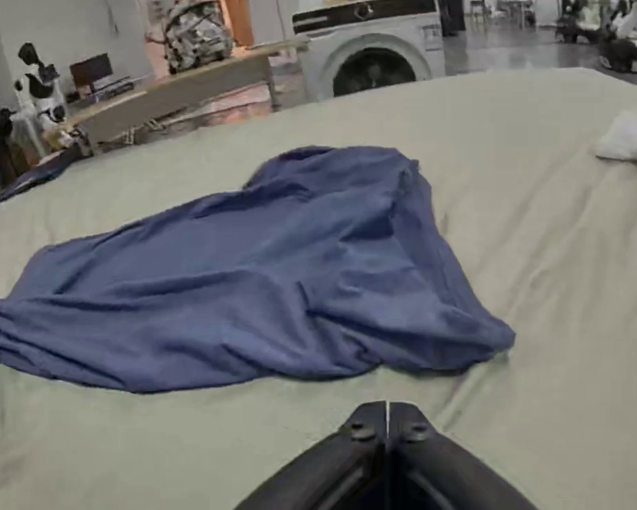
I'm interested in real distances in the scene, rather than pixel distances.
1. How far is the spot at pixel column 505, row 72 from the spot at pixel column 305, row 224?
33.7 in
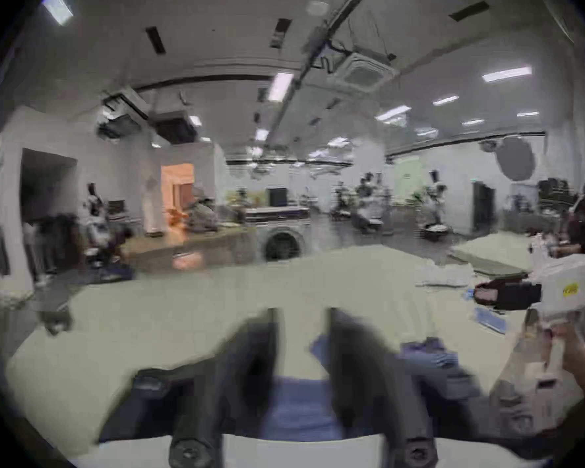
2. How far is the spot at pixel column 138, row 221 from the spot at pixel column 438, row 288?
259.1 in
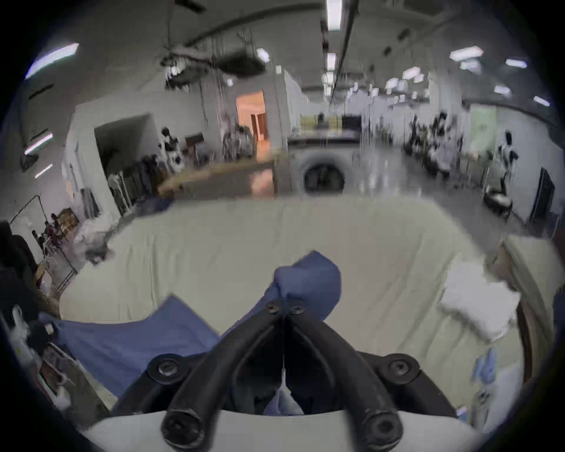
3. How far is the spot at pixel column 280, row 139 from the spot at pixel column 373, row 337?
250.7 in
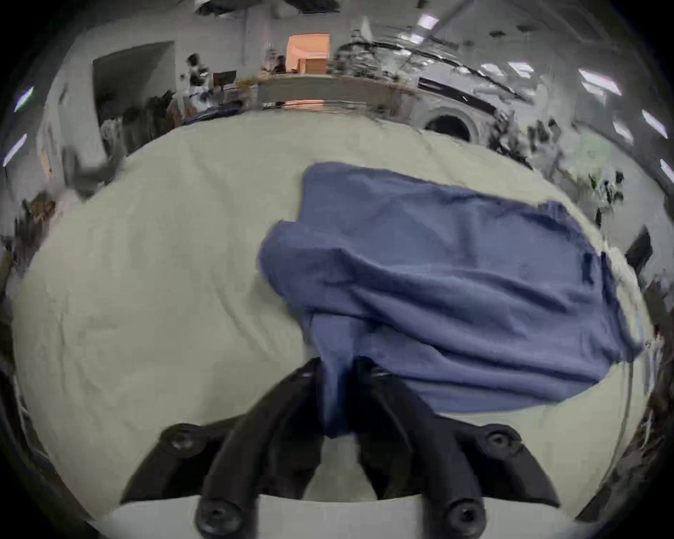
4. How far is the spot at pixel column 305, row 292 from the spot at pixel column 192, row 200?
7.7 in
